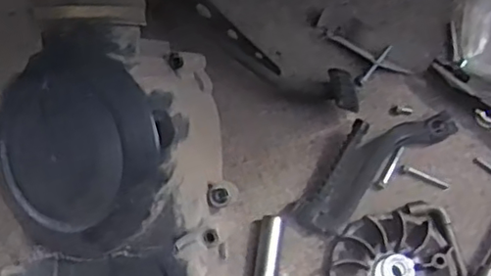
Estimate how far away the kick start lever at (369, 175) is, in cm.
60.4
